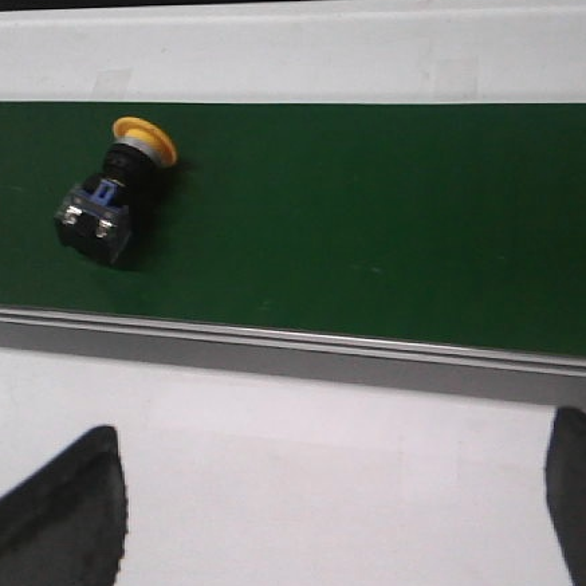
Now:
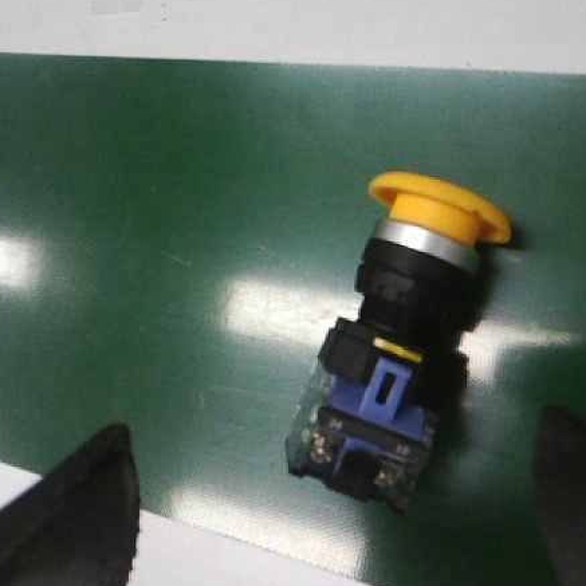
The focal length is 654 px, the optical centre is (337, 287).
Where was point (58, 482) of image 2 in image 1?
on the gripper
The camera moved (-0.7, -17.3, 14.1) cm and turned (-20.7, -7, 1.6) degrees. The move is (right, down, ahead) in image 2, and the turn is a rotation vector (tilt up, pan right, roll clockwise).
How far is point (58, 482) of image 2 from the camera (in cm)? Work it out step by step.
Same point in image 1: it moves with the camera, so can't triangulate
Estimated depth ≈ 9.2 cm
